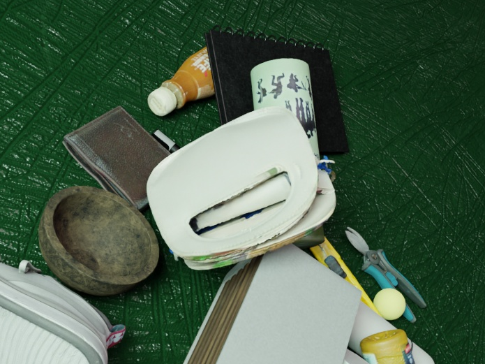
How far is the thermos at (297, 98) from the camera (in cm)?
79.6
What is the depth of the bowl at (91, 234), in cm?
64.0
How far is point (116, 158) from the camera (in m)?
0.725
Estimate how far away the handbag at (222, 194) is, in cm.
67.0
